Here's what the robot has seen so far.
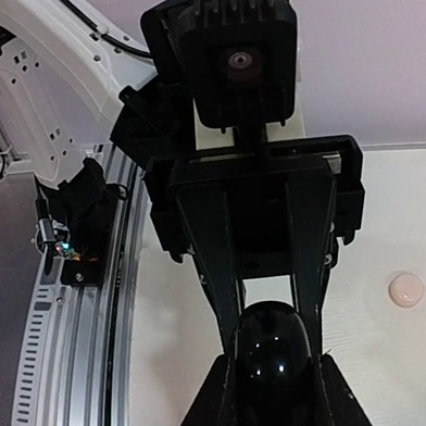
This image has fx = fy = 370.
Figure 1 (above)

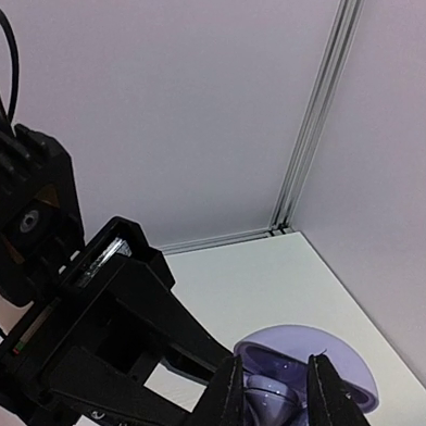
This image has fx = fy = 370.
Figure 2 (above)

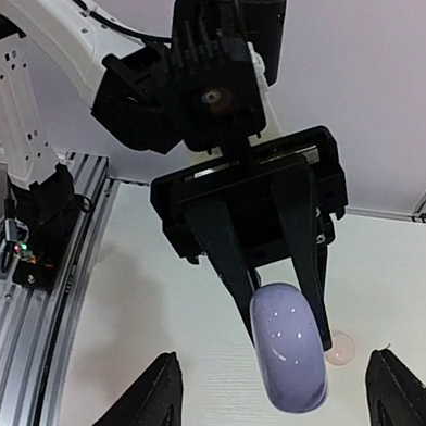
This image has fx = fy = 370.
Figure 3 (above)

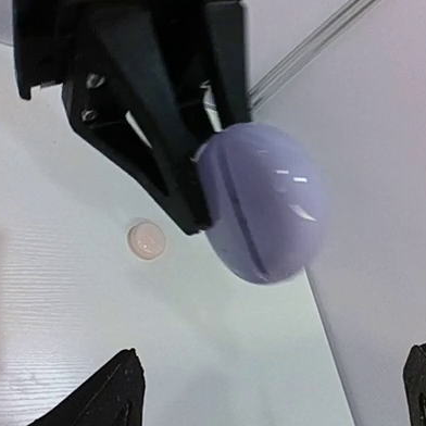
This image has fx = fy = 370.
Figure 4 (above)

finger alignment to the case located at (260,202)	left by 4 millimetres and up by 41 millimetres
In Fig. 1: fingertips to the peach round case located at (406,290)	445 millimetres
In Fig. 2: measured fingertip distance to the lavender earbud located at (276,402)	10 millimetres
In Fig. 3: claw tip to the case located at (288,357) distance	12 millimetres
